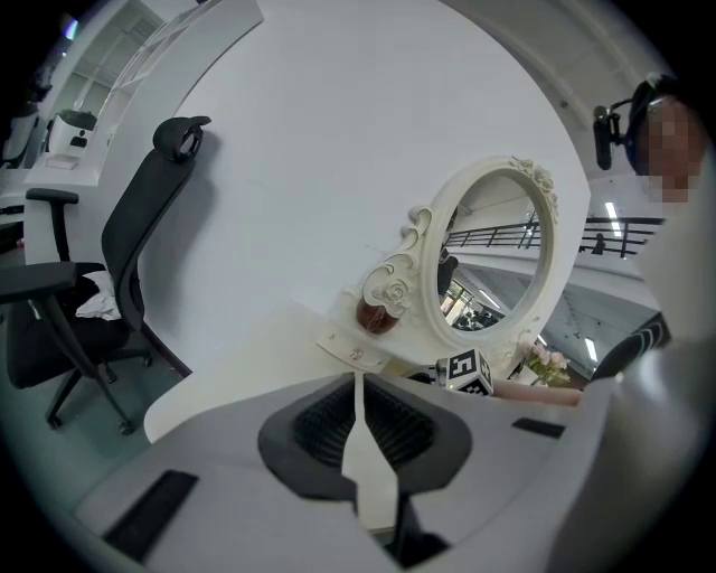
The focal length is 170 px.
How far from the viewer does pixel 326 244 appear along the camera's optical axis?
0.46 meters

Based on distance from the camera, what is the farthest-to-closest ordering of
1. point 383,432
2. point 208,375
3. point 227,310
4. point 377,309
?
1. point 227,310
2. point 377,309
3. point 208,375
4. point 383,432

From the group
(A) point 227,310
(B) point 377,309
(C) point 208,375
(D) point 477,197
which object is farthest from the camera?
(A) point 227,310

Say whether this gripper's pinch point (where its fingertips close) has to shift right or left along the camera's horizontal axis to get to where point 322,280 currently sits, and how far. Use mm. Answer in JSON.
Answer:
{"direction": "left", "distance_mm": 106}

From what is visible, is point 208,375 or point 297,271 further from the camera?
point 297,271

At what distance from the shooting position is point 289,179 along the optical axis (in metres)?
0.42

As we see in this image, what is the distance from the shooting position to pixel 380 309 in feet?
1.09

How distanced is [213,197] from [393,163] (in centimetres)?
58.6

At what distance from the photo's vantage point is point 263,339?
0.28 meters

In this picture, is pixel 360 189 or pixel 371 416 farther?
pixel 360 189

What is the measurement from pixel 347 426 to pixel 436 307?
1.417 feet

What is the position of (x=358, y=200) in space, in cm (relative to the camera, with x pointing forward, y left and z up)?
(43.5, -0.4, 24.3)

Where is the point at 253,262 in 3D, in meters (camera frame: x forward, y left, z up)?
(0.470, 0.319, 0.081)

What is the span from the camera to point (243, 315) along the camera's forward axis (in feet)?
1.65

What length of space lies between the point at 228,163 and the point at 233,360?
60.2 cm

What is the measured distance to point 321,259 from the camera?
0.47m

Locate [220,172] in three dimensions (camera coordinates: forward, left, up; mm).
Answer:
(404, 453, 387)

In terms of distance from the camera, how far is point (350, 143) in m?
0.40

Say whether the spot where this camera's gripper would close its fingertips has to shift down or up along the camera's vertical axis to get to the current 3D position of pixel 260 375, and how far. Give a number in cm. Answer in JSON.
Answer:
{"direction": "down", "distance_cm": 7.7}

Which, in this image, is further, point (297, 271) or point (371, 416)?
point (297, 271)

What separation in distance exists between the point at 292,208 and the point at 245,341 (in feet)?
1.22

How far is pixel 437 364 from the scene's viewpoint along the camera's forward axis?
303mm

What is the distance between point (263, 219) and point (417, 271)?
1.536 feet

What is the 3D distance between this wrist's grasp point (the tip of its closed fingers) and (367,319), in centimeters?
24.0

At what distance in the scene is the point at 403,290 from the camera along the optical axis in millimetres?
431

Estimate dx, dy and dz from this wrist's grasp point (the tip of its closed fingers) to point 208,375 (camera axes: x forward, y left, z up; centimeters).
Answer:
(6.0, 21.0, -6.5)

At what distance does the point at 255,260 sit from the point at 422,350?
0.56 meters
